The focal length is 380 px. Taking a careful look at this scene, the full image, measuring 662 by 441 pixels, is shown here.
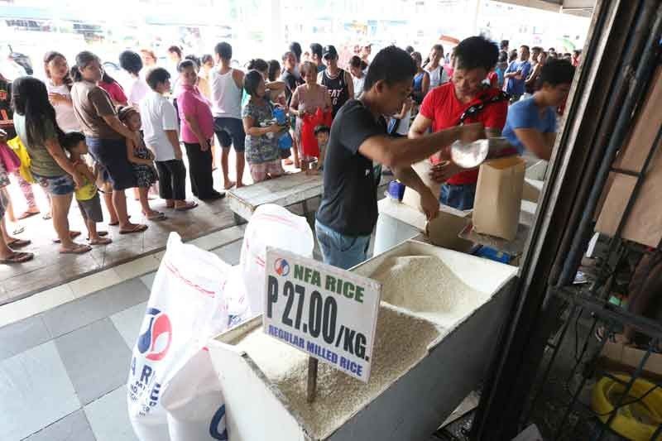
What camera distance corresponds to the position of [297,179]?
3.77 meters

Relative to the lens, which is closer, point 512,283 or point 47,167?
point 512,283

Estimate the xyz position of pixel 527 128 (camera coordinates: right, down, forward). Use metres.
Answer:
(1.03, -0.48, 1.98)

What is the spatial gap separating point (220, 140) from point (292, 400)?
3901mm

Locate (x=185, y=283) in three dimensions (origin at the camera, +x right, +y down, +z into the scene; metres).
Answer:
(-0.48, 0.21, 1.25)

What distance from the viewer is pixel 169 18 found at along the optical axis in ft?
19.9

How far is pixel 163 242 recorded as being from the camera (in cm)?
335

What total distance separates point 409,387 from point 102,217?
3.14 m

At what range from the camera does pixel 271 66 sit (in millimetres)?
4664

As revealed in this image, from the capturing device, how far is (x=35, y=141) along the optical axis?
2.69m

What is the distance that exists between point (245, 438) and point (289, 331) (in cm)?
37

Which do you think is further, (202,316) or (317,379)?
(202,316)

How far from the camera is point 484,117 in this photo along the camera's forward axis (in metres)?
2.01

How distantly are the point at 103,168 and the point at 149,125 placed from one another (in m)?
0.58

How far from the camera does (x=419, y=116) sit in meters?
2.28

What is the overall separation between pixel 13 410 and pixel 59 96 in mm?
2692

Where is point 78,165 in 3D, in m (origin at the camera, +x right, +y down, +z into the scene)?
(-1.98, -0.43, 2.96)

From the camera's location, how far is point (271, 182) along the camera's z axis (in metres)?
3.72

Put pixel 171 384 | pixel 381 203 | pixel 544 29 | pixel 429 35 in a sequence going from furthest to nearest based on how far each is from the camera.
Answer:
pixel 544 29
pixel 429 35
pixel 381 203
pixel 171 384

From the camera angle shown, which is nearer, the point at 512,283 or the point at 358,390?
the point at 358,390

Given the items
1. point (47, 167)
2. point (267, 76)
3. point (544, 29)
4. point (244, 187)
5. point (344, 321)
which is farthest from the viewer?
point (544, 29)

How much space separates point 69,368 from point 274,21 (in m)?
7.11

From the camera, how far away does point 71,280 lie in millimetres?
2783
